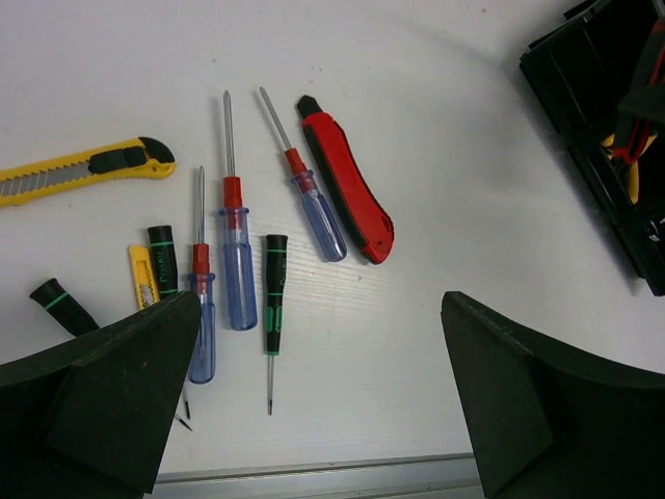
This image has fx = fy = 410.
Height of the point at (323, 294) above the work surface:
0.0 centimetres
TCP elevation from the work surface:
18.7 centimetres
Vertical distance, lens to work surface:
32.6 centimetres
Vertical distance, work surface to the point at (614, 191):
3.6 centimetres
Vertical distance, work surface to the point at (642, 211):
5.1 centimetres
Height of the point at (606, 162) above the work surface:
4.3 centimetres
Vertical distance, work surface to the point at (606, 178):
3.6 centimetres
